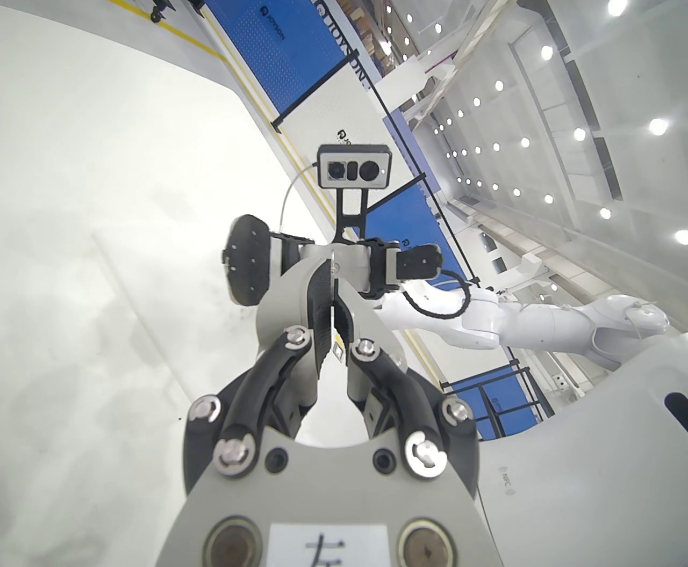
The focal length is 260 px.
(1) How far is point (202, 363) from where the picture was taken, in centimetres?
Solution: Roughly 25.7 cm.
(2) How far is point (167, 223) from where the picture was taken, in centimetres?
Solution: Roughly 29.0 cm.
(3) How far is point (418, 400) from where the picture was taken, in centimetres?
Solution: Roughly 7.2 cm.
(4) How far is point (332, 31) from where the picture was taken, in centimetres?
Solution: Roughly 240.8 cm.
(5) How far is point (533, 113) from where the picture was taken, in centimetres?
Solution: Roughly 412.6 cm.
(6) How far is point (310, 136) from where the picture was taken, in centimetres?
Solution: Roughly 288.6 cm.
